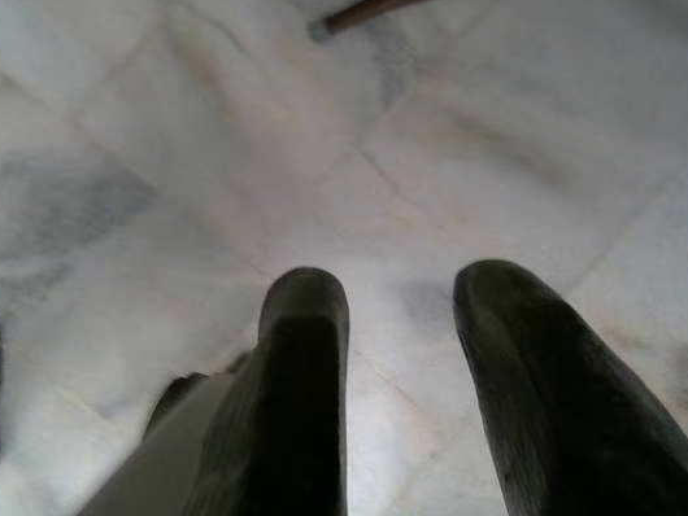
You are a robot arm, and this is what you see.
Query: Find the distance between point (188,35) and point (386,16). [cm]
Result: 23.8
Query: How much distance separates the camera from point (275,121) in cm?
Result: 63.4
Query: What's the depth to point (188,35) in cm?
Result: 62.3
